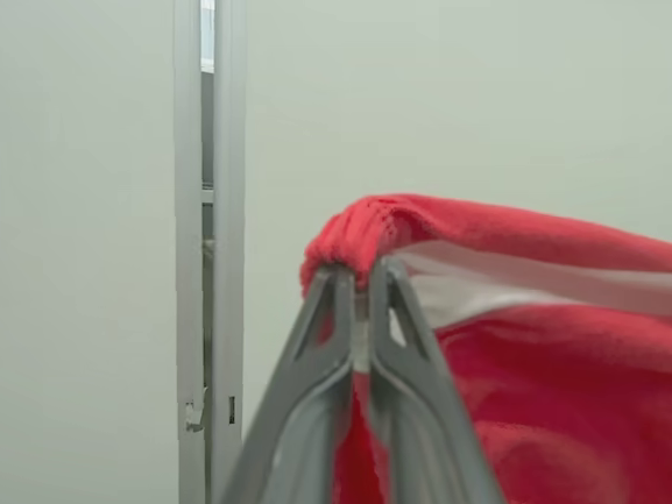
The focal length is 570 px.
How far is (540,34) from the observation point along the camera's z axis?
37.23 inches

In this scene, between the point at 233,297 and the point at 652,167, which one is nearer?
the point at 233,297

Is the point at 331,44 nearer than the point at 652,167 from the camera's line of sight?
Yes

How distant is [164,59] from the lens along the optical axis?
25.48 inches

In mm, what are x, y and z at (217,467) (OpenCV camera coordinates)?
(-144, 264, 701)

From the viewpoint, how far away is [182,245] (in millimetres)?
668

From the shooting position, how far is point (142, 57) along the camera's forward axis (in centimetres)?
63.4

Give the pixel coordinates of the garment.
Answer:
(644, 451)

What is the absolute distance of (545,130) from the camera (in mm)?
958

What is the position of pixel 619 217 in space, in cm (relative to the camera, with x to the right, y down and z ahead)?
(52.7, -6.5, 105.3)

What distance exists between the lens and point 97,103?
2.016 ft

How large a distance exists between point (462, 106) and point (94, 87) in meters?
0.52

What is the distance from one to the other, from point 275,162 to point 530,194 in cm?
45.6

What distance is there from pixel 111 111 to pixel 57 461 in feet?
1.26

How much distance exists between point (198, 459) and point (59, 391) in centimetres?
18.4

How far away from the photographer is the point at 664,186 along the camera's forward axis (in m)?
1.13

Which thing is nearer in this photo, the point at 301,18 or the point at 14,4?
the point at 14,4

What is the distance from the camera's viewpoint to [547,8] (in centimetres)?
95.1
